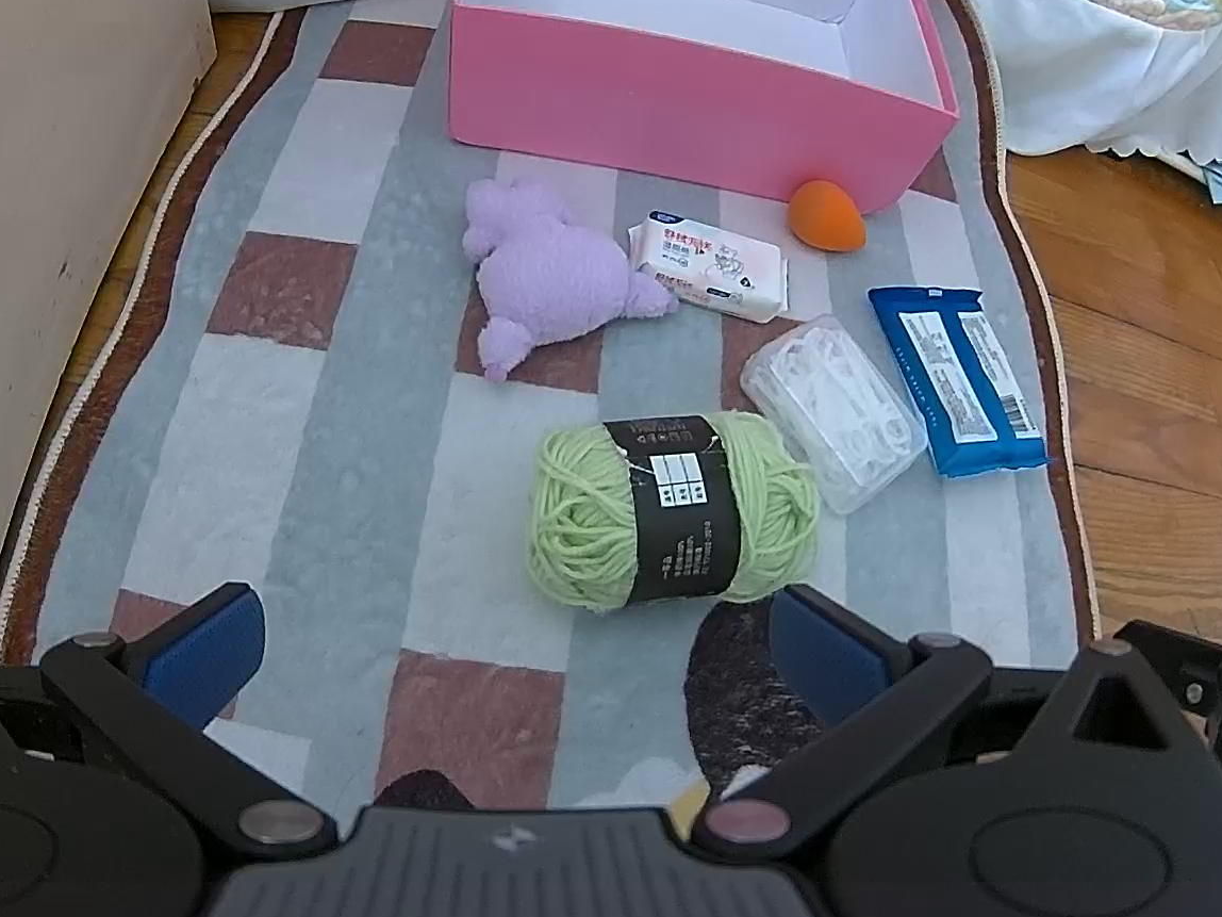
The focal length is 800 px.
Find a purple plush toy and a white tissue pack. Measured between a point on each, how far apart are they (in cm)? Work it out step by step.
Purple plush toy: at (556, 272), depth ≈ 37.4 cm
White tissue pack: at (708, 266), depth ≈ 40.7 cm
Difference in the image plane ≈ 8.3 cm
Depth difference = 40.7 − 37.4 = 3.3 cm
Total distance = √(difference in the image plane² + depth difference²) = √(8.3² + 3.3²) = 8.9 cm
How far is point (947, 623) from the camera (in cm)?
34.9
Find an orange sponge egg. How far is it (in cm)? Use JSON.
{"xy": [824, 214], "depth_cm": 42.5}
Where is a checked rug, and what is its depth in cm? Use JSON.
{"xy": [311, 410], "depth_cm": 37.0}
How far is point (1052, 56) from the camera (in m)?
0.46
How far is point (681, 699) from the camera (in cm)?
32.4
